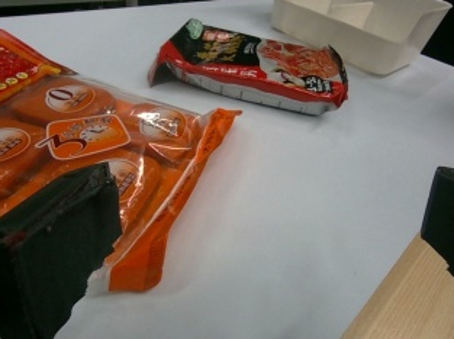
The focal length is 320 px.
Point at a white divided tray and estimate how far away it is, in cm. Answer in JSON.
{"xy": [376, 25], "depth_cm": 51.8}
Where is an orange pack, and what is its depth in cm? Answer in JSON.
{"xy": [31, 122], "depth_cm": 22.2}
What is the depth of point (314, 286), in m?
0.18
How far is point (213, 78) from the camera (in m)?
0.31
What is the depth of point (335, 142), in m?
0.30
